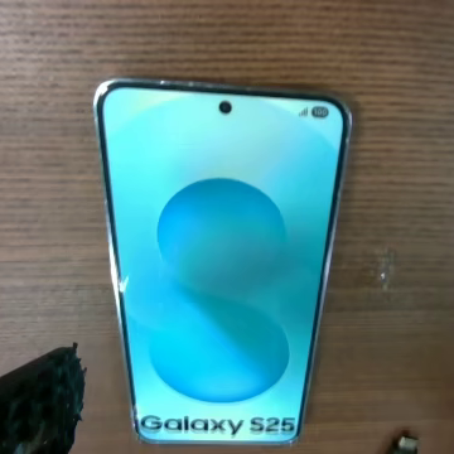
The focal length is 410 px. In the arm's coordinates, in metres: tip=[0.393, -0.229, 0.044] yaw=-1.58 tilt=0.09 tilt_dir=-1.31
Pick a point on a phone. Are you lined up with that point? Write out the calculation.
Phone: pixel (222, 155)
Where the gripper would land: (266, 269)
Error right in the picture ≈ -0.012 m
Error up in the picture ≈ 0.039 m
Picture right, in the arm's axes = (cos(yaw), sin(yaw)) = (cos(-1.58), sin(-1.58)) = (-0.009, -1.000)
Picture up, in the arm's axes = (-sin(yaw), cos(yaw)) = (1.000, -0.009)
Move = error right · picture right + error up · picture up = -0.012 · (-0.009, -1.000) + 0.039 · (1.000, -0.009) = (0.039, 0.012) m
Target = tip + move = (0.393, -0.229) + (0.039, 0.012) = (0.432, -0.217) m
Length of the move = √(0.039² + 0.012²) = 0.041 m
Lined up (within 0.02 m)? 0.041 ≥ 0.02, so no
